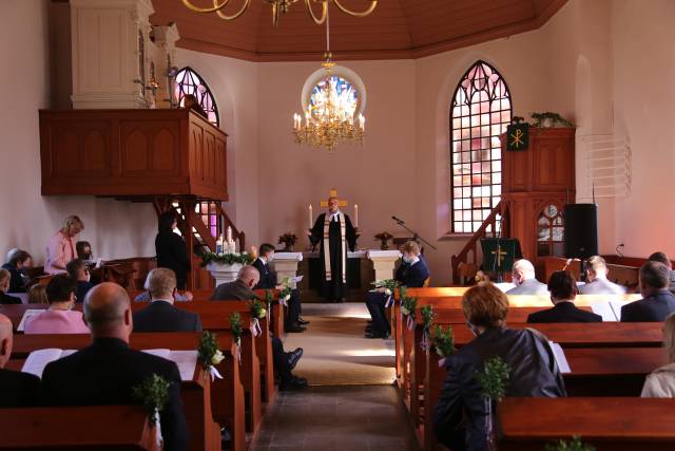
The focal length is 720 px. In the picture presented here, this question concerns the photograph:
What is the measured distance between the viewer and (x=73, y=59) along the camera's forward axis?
1103 cm

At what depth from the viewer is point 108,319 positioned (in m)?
3.05

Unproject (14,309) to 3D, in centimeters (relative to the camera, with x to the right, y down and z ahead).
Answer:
(-277, 72, 620)

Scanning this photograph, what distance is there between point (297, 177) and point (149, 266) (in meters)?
4.89

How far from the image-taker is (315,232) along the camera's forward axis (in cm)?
1436

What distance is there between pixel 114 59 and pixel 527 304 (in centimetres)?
764

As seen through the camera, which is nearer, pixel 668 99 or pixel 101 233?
pixel 668 99

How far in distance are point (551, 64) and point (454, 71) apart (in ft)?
8.31

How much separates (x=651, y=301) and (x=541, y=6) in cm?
983

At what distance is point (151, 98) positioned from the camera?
1191 cm

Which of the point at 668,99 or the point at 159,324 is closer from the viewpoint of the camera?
the point at 159,324

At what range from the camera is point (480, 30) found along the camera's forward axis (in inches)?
590

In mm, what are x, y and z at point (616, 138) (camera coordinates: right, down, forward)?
(4389, -1361, 11383)

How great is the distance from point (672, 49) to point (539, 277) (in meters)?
4.47

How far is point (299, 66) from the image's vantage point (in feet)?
53.6

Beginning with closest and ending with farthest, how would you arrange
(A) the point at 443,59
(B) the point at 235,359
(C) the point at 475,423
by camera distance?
(C) the point at 475,423, (B) the point at 235,359, (A) the point at 443,59

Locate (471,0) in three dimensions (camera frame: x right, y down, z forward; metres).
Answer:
(2.73, -4.56, 14.70)

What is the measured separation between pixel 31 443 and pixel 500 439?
1.66m

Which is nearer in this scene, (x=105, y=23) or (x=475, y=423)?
(x=475, y=423)

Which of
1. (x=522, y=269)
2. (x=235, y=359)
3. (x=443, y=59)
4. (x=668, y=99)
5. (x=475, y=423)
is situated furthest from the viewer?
(x=443, y=59)

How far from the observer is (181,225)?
12.5 m

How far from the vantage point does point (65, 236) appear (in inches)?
369

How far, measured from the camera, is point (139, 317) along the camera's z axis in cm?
513
